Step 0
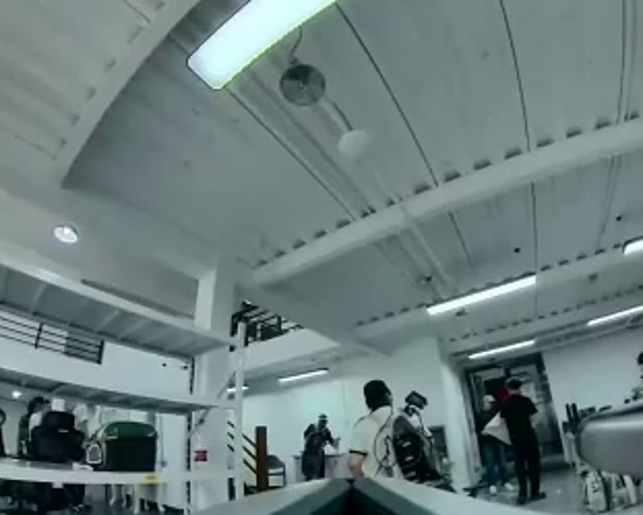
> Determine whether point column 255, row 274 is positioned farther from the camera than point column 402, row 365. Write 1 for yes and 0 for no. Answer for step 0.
0
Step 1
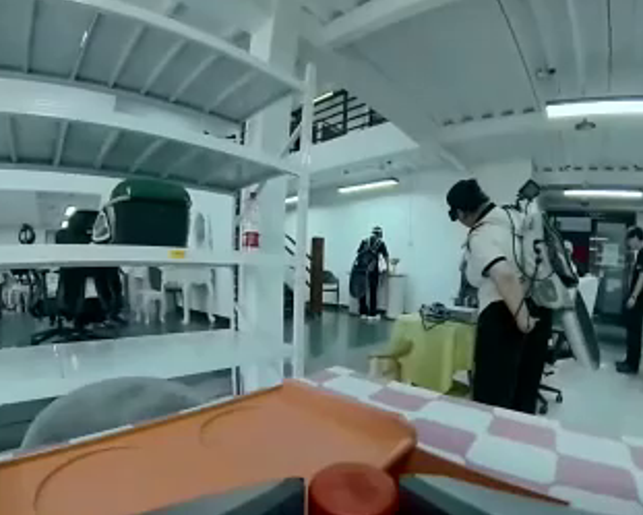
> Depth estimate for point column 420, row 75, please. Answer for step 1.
271 cm
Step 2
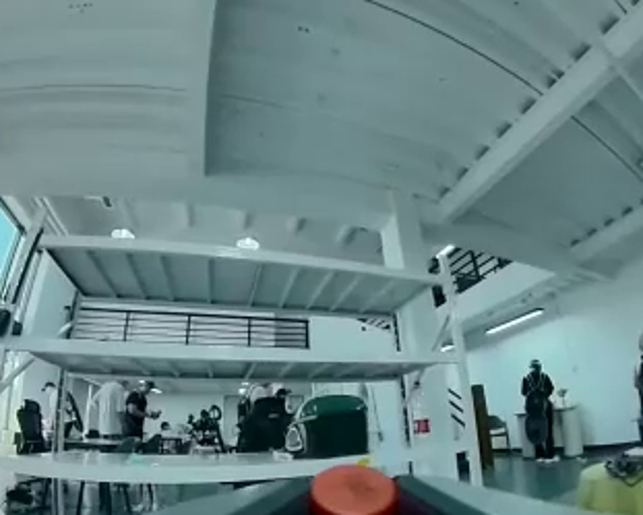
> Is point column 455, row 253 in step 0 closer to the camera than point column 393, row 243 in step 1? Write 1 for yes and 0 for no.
1
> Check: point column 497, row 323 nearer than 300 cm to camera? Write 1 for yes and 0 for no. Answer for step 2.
0
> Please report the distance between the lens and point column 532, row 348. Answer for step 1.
144 cm
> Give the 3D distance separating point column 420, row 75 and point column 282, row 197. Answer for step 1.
197 cm
